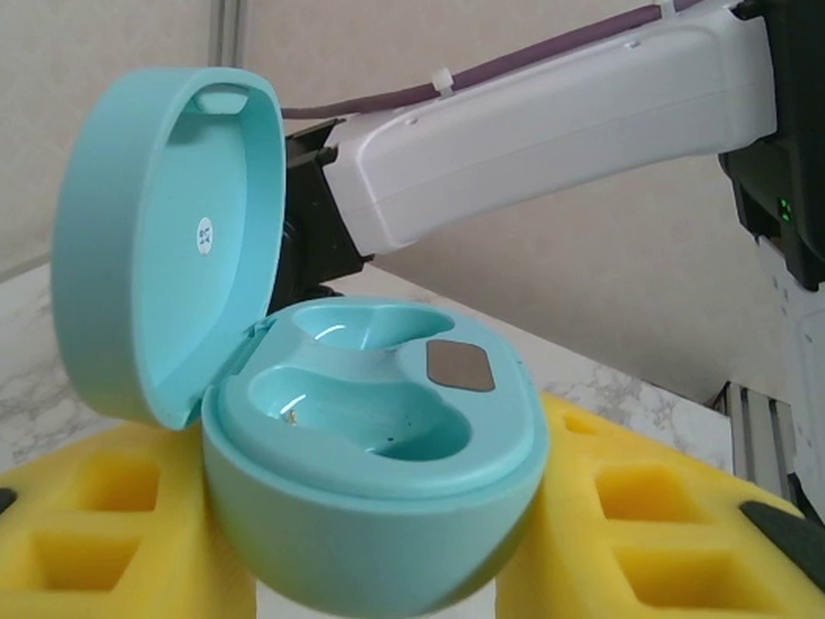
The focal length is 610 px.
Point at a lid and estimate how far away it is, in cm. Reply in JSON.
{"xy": [171, 205], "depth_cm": 8.9}
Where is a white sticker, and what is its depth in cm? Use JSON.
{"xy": [205, 232], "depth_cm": 10.1}
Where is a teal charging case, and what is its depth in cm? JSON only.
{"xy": [375, 427], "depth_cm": 7.7}
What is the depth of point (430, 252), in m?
0.813
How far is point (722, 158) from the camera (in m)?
0.304
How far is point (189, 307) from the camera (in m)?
0.095
